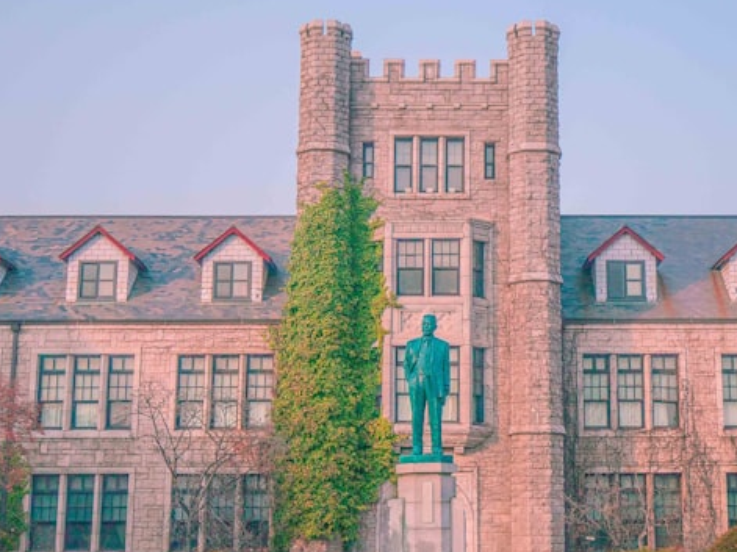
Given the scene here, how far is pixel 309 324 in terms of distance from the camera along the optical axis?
38899mm

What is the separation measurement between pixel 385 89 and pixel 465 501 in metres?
12.1

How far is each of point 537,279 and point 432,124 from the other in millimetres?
5608

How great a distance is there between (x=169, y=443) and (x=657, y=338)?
14.4 metres

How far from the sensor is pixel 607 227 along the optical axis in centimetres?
4503

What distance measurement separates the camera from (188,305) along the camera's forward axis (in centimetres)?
4196

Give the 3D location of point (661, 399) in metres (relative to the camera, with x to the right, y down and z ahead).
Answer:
(8.50, 3.59, 40.57)

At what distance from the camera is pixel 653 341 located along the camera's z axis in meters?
40.7

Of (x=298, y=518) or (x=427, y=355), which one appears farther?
(x=298, y=518)

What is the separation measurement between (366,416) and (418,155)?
7.74 m

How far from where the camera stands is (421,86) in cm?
4094

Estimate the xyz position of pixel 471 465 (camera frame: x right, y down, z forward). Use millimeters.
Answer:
(2871, 5242, 38987)

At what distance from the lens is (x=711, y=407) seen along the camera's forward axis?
4019 cm

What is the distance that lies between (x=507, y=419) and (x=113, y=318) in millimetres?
11883

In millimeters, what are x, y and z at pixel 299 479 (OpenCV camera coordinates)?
(-1849, 5489, 38197)

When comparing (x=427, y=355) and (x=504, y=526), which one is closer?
(x=427, y=355)

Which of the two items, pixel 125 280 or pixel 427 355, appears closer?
pixel 427 355

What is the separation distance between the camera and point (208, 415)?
133ft

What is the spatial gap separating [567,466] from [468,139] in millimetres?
9784

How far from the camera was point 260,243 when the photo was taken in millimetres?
44612

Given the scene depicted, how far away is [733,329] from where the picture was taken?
4071 centimetres
